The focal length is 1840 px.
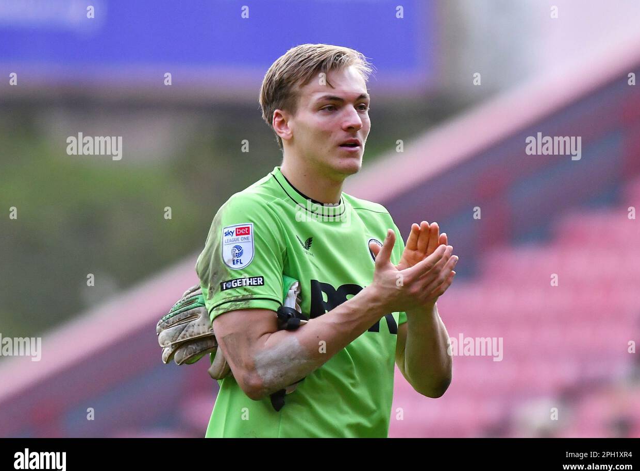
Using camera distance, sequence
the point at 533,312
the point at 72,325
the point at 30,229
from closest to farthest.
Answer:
the point at 533,312, the point at 72,325, the point at 30,229

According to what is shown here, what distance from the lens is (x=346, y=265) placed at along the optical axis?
16.2ft

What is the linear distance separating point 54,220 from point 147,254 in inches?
50.2

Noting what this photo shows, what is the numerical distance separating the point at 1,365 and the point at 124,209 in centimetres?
615

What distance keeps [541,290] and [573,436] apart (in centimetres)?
299

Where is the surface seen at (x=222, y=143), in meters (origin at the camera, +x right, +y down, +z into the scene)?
(-1.35, -1.28, 25.46)

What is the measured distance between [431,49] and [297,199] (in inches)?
806

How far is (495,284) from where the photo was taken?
1565 cm

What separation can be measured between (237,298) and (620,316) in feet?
33.7

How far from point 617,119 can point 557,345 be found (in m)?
2.99

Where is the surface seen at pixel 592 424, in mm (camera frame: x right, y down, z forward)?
(1891, 1309, 12730)

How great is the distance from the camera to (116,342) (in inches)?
536

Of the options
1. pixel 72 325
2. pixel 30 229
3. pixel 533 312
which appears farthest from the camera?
pixel 30 229

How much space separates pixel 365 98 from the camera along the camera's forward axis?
5.05m

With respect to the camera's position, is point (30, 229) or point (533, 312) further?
point (30, 229)

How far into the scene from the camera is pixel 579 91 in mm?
16232

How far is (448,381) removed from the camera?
210 inches

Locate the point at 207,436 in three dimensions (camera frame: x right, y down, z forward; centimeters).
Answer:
(-30, 54, 497)

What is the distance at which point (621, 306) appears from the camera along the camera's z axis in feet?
48.2

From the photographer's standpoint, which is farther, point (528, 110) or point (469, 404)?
point (528, 110)

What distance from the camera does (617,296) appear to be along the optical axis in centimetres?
1497

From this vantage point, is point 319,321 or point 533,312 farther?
point 533,312

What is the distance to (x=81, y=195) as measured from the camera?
24022mm
